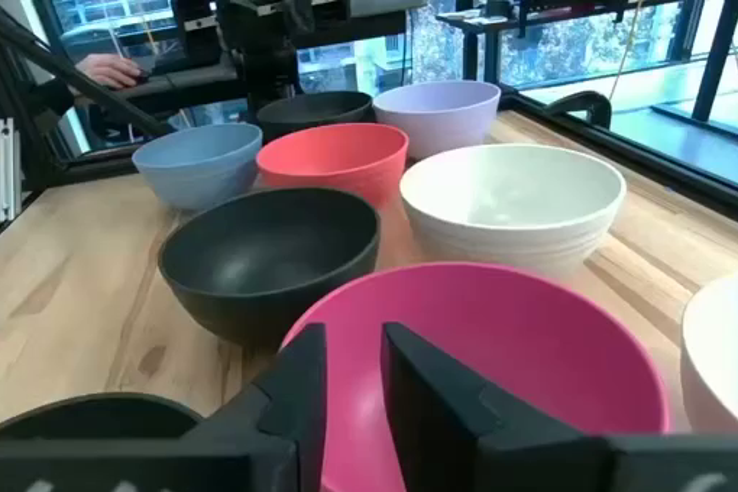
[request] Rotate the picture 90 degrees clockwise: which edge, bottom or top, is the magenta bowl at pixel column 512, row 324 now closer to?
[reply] Bottom.
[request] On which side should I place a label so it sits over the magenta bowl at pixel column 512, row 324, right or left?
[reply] Right.
